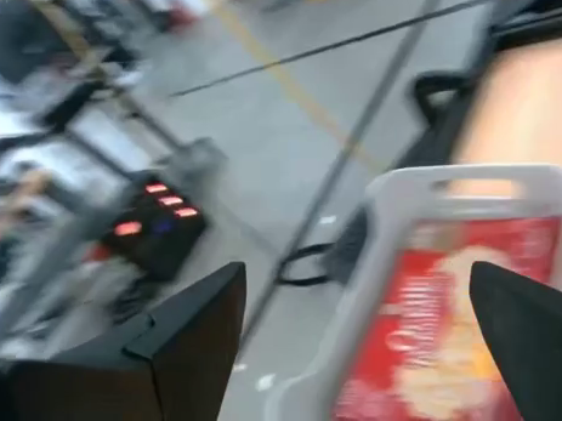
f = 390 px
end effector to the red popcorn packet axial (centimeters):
8.3
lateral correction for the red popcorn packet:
right
